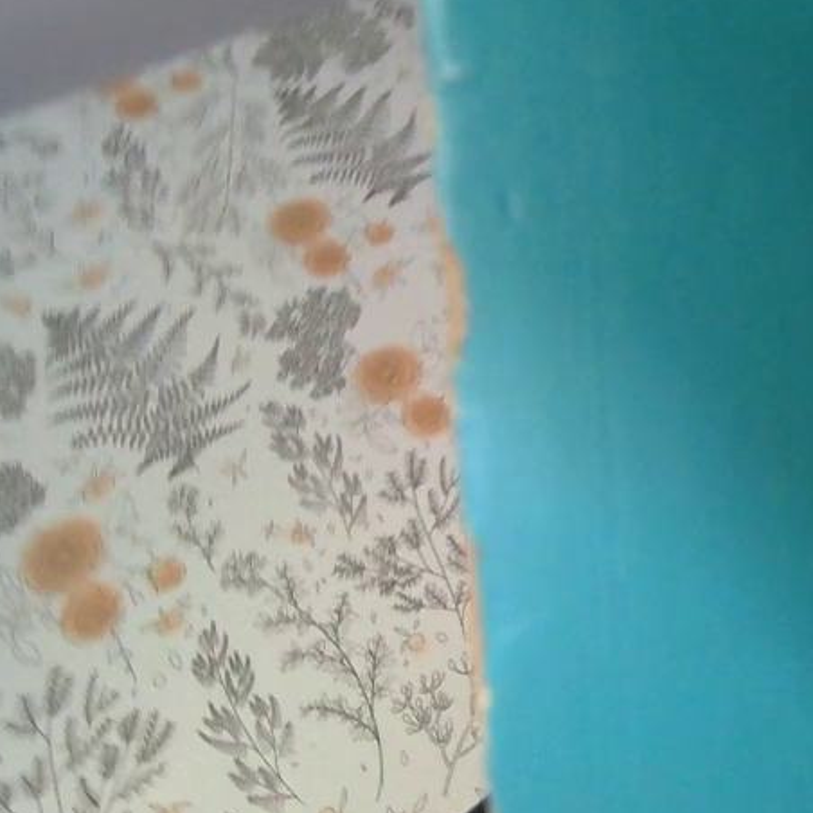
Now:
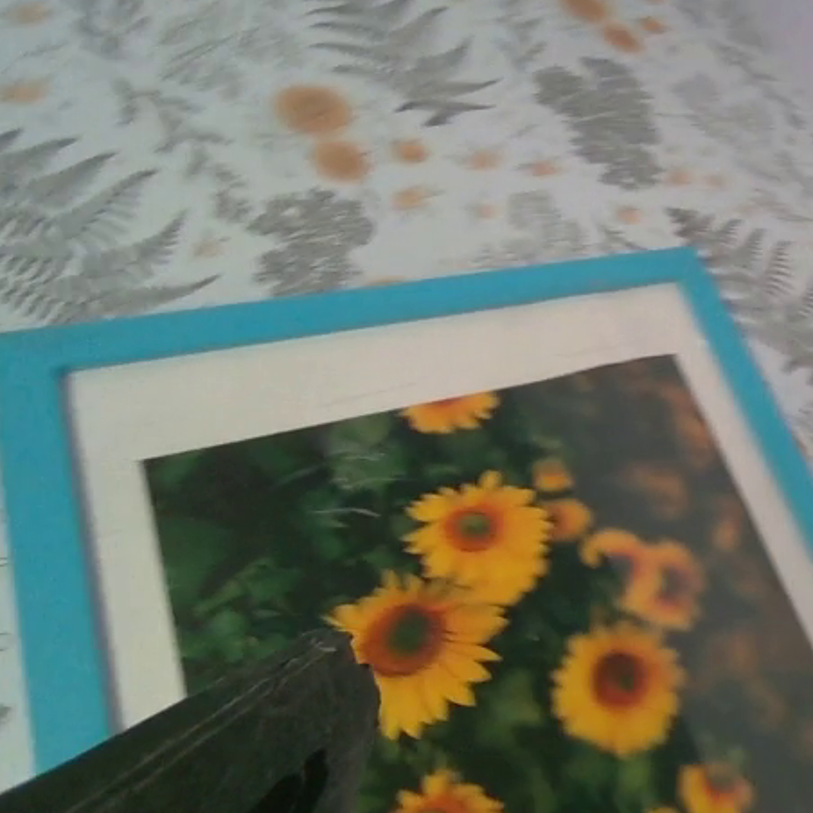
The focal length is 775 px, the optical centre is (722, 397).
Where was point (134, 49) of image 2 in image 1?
[161, 215]
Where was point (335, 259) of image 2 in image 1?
[333, 344]
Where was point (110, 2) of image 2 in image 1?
[139, 182]
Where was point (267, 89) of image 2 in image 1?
[261, 215]
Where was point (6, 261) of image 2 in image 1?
[109, 411]
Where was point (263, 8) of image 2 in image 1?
[248, 144]
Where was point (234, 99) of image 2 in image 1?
[239, 232]
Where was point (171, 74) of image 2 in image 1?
[191, 227]
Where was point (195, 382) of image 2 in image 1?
[248, 470]
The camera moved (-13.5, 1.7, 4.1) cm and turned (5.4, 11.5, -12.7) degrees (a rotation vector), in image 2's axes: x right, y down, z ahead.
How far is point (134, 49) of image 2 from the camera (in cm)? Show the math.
Same point in image 1: (161, 215)
Lens distortion: too large to triangulate
Depth ≈ 42.2 cm
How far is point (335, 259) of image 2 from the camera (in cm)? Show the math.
Same point in image 1: (333, 344)
Lens distortion: small
Without the rotation = (333, 344) rotated by (-5.4, -11.5, 12.7) degrees = (135, 301)
Shift in x = 135 - 335 = -200 px
Pixels from centre = 135 - 722 = -587 px
Depth = (focal length × move right - pixels from centre × move ahead) / shift = (775 × (-13.5) - (-587) × 4.1) / (-200) = (-10462.5 - (-2406.7)) / (-200) = -8055.8 / (-200) = 40.3 cm
